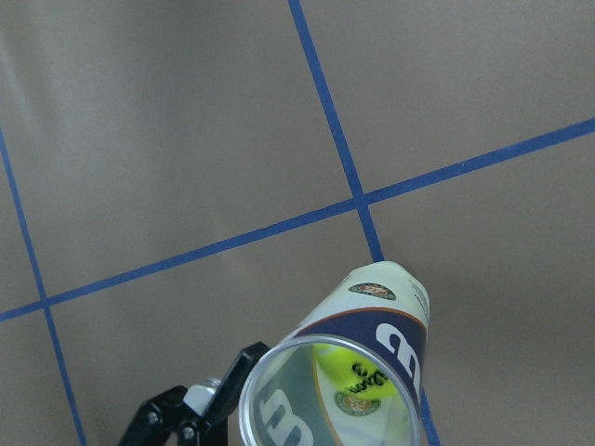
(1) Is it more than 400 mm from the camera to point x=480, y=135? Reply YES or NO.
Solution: NO.
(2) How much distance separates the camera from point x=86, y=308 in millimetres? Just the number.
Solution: 492
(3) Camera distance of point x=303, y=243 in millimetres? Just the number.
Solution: 398
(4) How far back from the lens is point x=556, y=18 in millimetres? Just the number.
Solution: 319
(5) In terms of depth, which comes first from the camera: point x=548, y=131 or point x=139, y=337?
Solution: point x=548, y=131
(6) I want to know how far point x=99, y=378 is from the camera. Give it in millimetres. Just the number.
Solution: 492
